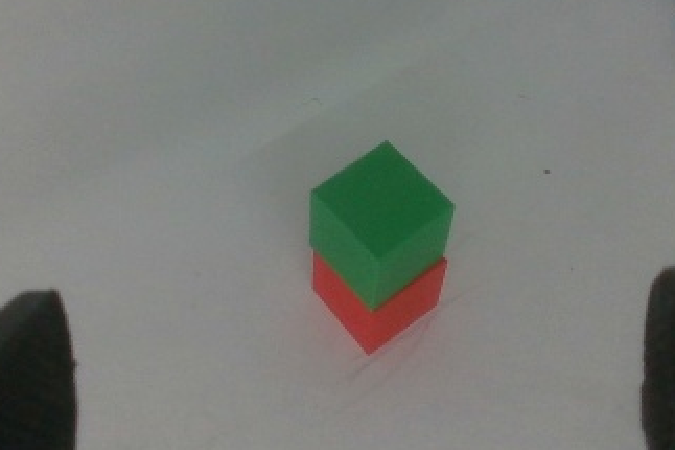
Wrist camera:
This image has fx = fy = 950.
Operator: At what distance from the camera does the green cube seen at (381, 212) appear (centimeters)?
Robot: About 44.7 centimeters.
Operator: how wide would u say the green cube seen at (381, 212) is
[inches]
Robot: About 2.6 inches.
